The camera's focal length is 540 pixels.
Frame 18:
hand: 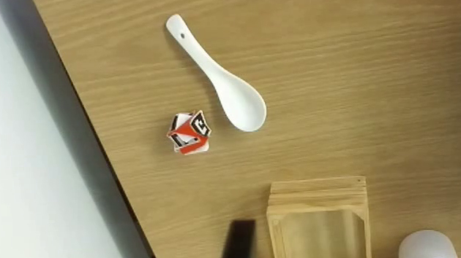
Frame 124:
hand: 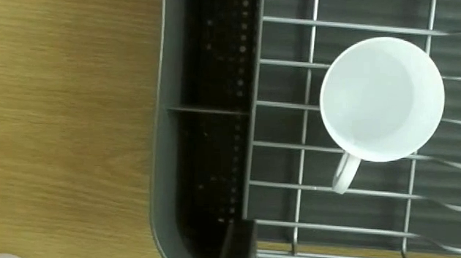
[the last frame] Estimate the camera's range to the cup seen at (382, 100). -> 31.9 cm
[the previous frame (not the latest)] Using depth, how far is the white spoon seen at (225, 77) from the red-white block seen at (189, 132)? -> 7.0 cm
